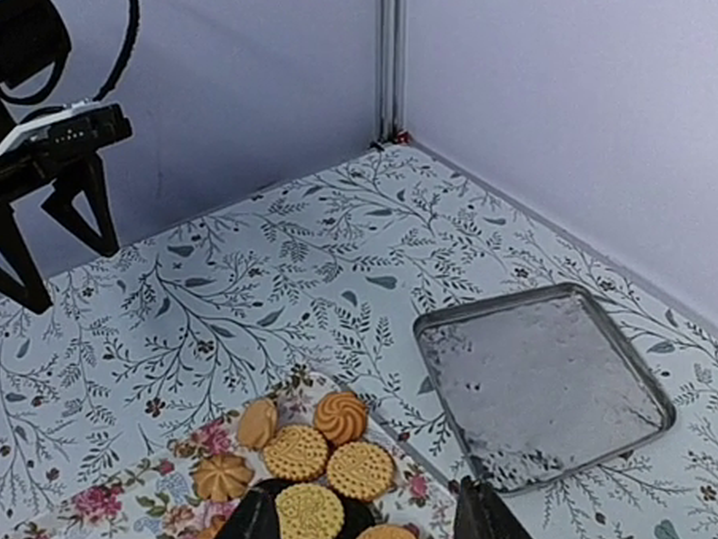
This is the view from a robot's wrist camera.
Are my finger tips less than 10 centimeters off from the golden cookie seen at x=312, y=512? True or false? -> False
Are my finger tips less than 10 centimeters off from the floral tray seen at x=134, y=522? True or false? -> False
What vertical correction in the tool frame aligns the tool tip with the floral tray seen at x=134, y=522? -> 23.5 centimeters down
